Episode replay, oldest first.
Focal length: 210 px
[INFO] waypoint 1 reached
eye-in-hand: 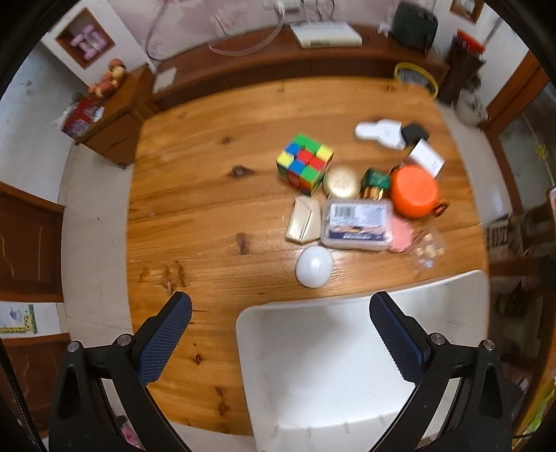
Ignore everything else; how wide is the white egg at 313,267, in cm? 5
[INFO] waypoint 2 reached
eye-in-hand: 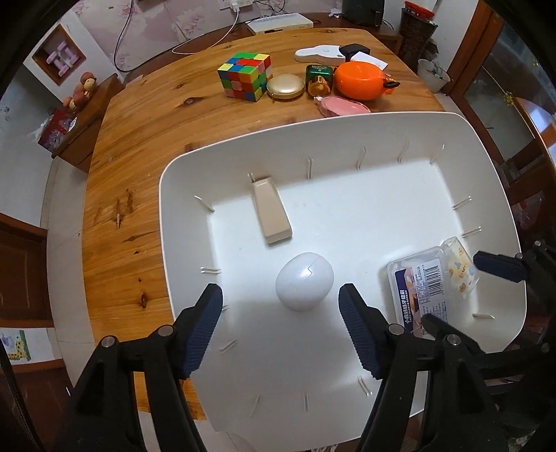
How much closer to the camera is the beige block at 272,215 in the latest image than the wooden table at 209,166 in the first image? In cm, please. 14
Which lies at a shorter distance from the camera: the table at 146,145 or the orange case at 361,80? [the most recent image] orange case
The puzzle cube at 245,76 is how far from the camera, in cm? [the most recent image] 21
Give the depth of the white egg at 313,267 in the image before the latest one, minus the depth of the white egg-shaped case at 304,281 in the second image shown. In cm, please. 8
